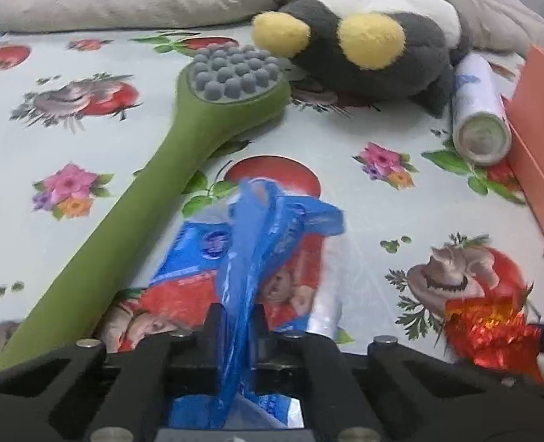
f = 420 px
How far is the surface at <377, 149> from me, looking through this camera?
Around 36.4 centimetres.
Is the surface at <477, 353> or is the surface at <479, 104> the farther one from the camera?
The surface at <479, 104>.
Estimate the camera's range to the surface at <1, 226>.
Around 23.4 centimetres.
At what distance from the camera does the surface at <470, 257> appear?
Around 28.4 centimetres.
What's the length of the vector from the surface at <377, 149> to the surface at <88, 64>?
Around 31.2 centimetres.
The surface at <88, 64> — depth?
Around 40.0 centimetres.
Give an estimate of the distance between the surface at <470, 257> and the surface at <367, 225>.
Around 8.3 centimetres.
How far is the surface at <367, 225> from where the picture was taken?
Around 29.2 centimetres.
